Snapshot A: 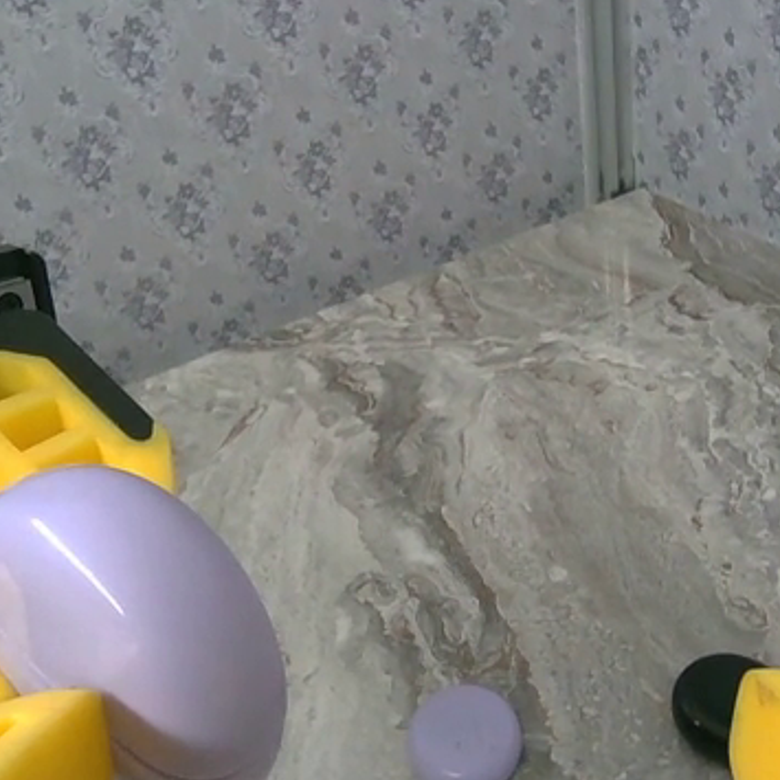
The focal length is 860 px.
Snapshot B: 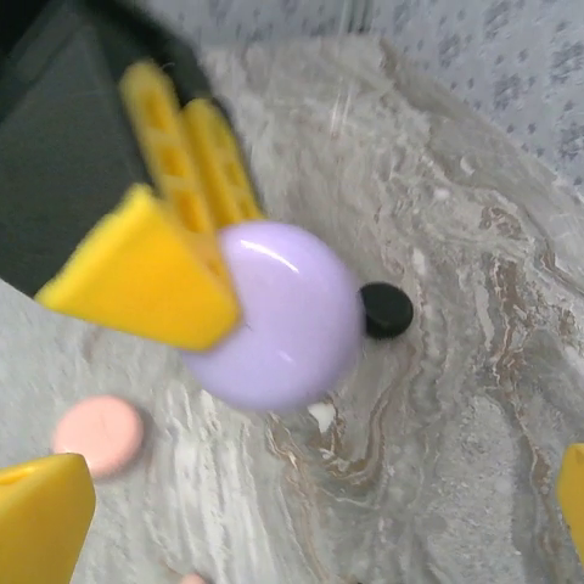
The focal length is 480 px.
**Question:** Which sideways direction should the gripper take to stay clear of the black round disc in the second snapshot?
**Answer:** left

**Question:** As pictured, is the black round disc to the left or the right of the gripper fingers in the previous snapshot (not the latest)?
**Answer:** right

